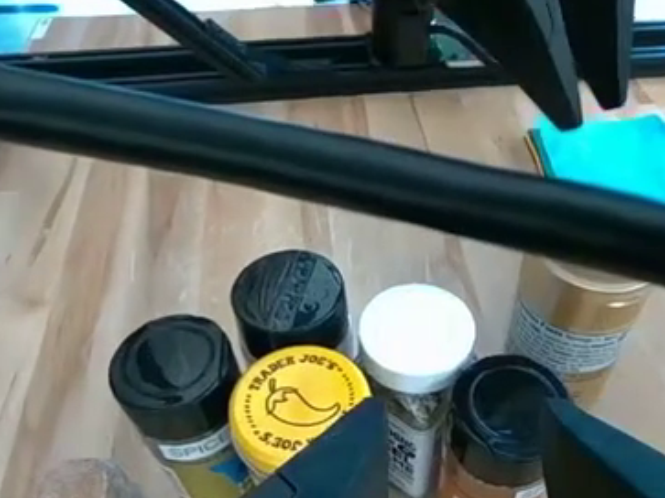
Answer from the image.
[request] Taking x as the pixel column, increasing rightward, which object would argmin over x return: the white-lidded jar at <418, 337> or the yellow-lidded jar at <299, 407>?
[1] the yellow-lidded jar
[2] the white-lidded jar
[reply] 1
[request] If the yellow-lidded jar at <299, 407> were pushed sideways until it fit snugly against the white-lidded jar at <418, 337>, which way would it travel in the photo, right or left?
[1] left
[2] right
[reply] 2
